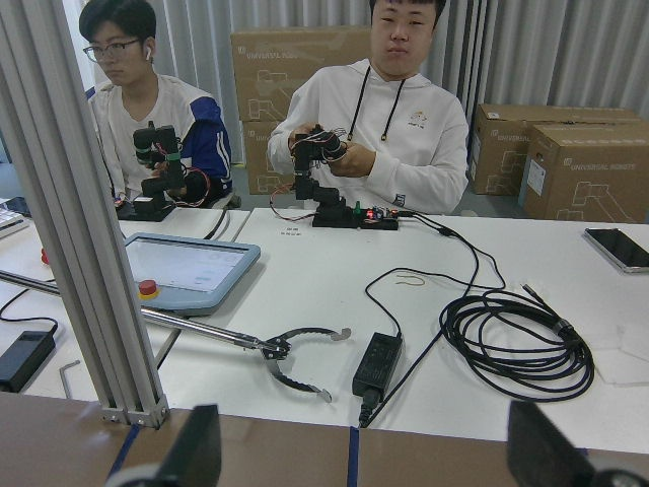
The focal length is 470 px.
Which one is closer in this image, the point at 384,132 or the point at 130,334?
the point at 130,334

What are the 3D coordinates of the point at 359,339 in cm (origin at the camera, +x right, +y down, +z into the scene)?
(5.2, 15.3, 75.4)

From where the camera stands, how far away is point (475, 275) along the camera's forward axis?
2.966ft

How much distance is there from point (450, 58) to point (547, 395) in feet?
8.974

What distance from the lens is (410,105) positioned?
1359 mm

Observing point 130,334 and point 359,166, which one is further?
point 359,166

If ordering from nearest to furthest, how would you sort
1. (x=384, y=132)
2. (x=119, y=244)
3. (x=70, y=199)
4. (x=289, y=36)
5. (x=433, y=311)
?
(x=70, y=199) → (x=119, y=244) → (x=433, y=311) → (x=384, y=132) → (x=289, y=36)

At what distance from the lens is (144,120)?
1424 mm

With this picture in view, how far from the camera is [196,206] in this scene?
120.7 cm

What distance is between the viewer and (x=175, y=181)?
3.698 ft

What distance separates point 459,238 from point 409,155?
40.0 cm

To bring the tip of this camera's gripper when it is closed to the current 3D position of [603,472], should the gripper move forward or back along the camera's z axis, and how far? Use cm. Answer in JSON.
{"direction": "back", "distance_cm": 5.4}

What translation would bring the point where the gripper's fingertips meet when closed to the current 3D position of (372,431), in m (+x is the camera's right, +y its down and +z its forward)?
(0.038, 0.146, 0.350)

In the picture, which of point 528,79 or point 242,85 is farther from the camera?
point 528,79

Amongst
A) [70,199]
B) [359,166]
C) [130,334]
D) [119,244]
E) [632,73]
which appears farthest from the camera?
[632,73]

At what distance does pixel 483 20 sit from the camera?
110.93 inches

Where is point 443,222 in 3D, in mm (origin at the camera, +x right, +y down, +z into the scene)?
(271, -48, 1092)

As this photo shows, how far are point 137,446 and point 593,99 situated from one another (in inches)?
132.79

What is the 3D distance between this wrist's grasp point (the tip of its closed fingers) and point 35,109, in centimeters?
33.2

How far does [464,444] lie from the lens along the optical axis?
0.494 meters

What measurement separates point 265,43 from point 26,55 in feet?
8.190

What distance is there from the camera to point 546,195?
2508mm

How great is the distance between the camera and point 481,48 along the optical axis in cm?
290.6

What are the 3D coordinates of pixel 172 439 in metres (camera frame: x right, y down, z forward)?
(-0.165, 0.210, 0.505)

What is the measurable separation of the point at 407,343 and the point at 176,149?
72.3 centimetres

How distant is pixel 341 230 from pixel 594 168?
6.280ft

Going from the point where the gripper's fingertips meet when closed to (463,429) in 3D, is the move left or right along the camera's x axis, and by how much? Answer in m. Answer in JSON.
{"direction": "right", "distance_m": 0.164}
